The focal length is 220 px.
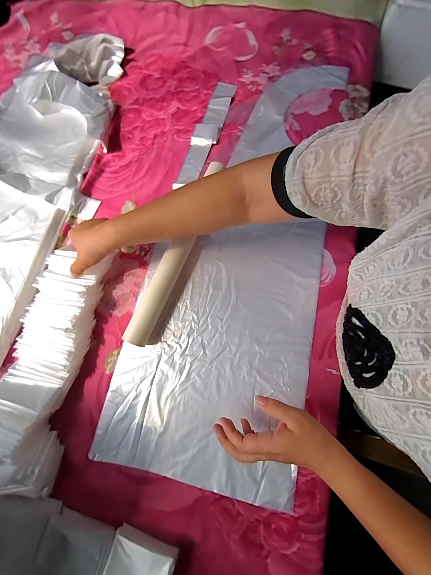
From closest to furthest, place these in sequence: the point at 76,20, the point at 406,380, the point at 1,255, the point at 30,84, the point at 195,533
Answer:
the point at 406,380, the point at 195,533, the point at 1,255, the point at 30,84, the point at 76,20

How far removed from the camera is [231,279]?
16.03 inches

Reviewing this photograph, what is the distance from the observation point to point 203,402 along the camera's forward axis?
36.2 centimetres

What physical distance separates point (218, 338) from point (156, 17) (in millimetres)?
774

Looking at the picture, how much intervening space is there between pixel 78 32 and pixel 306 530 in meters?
1.112

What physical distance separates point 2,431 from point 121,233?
317 millimetres

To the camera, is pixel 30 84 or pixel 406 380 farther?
pixel 30 84

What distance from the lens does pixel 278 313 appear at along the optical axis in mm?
388

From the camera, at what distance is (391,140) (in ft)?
0.575

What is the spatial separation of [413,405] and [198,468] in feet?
0.968

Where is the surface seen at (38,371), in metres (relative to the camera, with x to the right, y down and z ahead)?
(-0.274, 0.131, 0.348)

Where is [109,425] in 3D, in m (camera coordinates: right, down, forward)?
(-0.169, 0.220, 0.357)

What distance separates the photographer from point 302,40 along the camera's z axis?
1.695 ft

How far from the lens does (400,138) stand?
173mm

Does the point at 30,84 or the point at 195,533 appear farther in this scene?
the point at 30,84

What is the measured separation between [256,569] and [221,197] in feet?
1.635

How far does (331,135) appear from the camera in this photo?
210mm

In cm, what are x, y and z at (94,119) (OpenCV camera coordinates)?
(-25.1, -34.6, 46.4)

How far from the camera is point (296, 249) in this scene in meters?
0.416

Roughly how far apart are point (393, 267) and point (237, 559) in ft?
1.412

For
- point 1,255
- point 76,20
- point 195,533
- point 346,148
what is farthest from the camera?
point 76,20

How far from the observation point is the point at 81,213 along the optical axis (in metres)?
0.453

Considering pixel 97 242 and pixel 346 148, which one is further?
pixel 97 242
